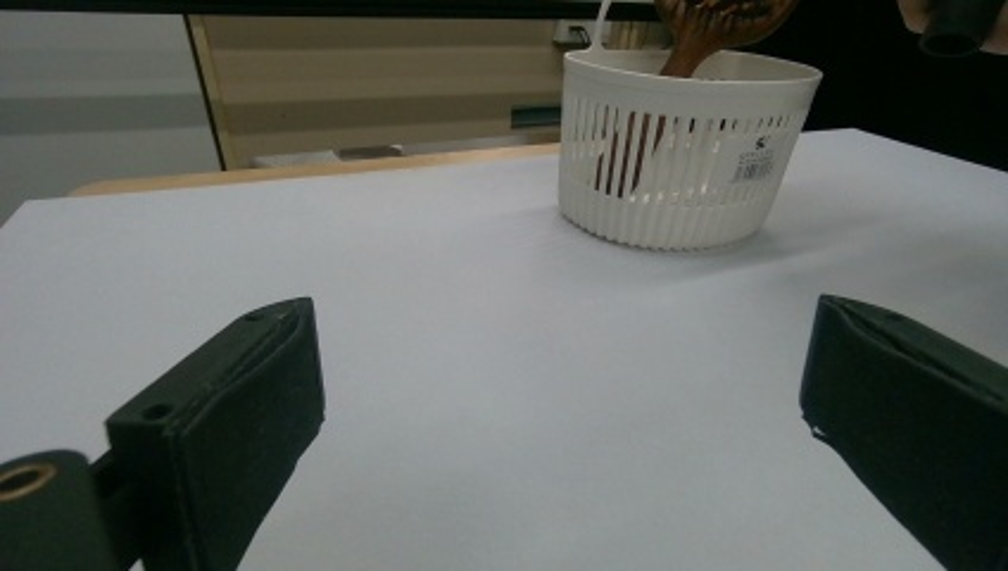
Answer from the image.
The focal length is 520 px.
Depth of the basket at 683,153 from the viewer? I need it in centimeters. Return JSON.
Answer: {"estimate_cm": 28.1}
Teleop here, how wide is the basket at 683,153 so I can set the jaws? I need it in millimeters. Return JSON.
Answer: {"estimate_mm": 134}
